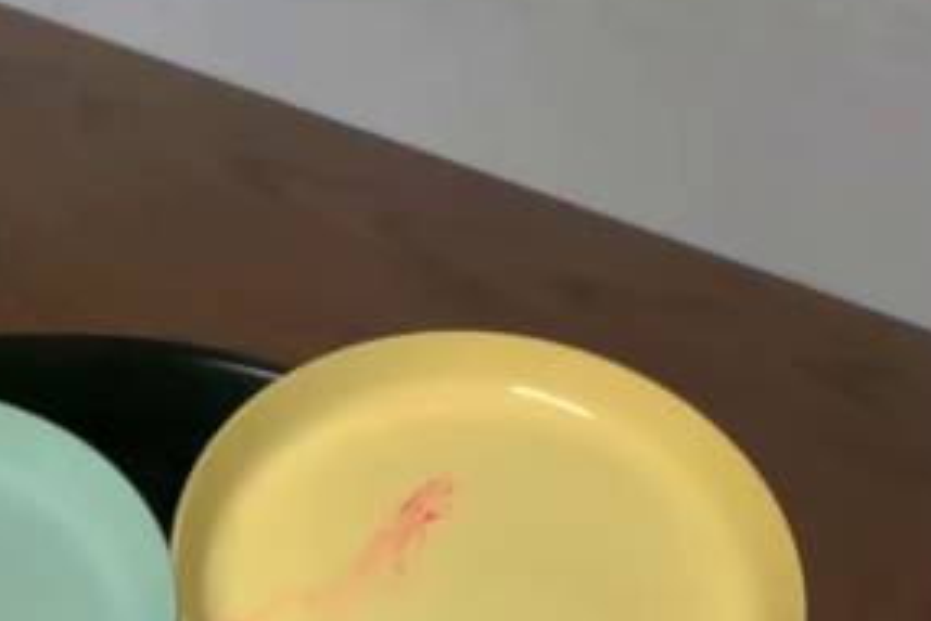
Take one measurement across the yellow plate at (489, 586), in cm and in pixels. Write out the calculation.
Physical span ≈ 17.5 cm
Edge pixels: (180, 588), (802, 588)
Apparent span = 802 - 180 = 622 px
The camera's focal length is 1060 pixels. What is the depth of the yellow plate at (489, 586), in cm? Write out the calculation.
Distance from the camera = focal length · physical span / apparent span = 1060 · 17.5 / 622 = 29.8 cm
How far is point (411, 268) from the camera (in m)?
0.527
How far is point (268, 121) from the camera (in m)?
0.652
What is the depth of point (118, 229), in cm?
50.6
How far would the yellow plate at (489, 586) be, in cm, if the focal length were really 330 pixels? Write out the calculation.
Distance from the camera = focal length · physical span / apparent span = 330 · 17.5 / 622 = 9.3 cm
